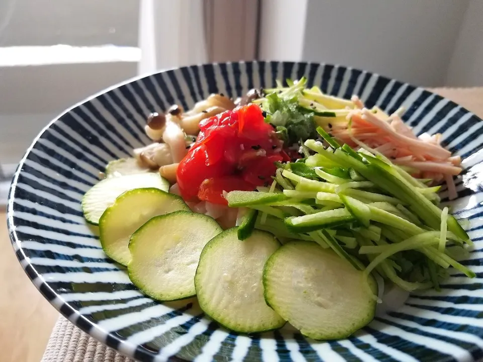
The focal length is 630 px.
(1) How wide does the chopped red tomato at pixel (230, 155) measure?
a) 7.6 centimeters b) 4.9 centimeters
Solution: b)
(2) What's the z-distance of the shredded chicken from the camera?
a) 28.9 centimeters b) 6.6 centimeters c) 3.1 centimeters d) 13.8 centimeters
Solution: a)
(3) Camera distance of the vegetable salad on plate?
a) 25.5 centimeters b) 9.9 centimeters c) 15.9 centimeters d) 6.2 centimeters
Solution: a)
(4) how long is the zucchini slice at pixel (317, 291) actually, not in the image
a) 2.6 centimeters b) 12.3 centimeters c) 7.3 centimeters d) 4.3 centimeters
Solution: d)
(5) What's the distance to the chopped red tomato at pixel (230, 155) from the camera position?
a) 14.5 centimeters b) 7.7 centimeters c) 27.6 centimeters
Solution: c)
